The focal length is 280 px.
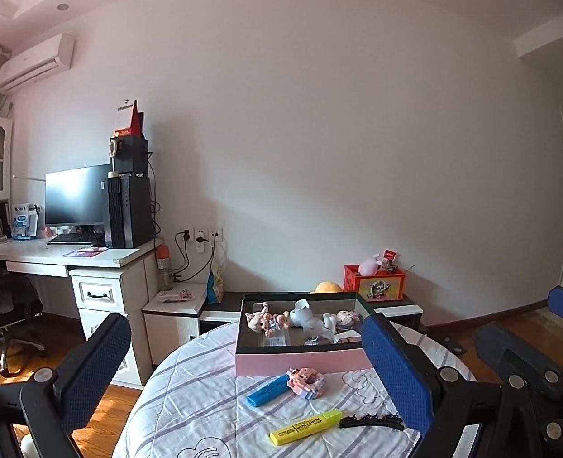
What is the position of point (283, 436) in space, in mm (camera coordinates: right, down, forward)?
(11, 244, 264)

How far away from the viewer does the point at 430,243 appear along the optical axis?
1.65 m

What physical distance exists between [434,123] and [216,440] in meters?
1.96

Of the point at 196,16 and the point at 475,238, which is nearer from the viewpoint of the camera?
the point at 196,16

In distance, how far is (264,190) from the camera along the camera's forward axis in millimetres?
1543

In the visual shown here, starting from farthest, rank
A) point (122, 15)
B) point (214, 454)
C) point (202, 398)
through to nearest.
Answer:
1. point (122, 15)
2. point (202, 398)
3. point (214, 454)

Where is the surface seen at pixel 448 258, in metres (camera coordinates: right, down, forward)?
(1.161, 0.195, 1.671)

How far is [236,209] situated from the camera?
154.4 centimetres

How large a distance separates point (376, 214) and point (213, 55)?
1.38 m

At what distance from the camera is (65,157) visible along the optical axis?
1.43 meters

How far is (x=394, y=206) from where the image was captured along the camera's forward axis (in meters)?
1.60

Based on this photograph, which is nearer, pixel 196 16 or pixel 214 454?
pixel 214 454

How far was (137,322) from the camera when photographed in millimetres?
1147

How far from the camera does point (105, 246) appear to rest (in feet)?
4.00

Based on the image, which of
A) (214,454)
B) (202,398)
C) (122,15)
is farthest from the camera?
(122,15)

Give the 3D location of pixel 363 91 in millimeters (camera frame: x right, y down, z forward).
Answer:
(523, -833, 1518)

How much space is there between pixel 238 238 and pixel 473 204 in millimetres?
1647

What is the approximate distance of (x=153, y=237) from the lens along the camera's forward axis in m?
1.46

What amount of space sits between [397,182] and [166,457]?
1697 mm

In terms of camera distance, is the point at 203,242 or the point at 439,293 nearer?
the point at 203,242

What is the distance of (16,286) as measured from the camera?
3.500ft

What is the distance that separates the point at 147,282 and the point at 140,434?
115.4cm

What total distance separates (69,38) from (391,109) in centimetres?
234.0
